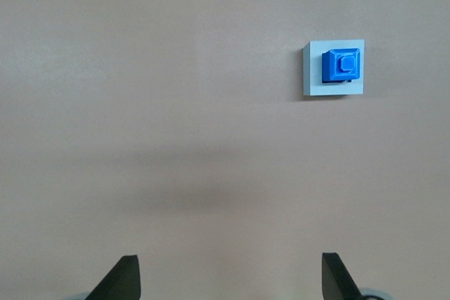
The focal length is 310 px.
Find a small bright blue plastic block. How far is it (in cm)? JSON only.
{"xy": [333, 63], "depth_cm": 49.3}
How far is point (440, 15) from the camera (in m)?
0.580
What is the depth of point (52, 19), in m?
0.584
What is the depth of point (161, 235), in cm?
65.2
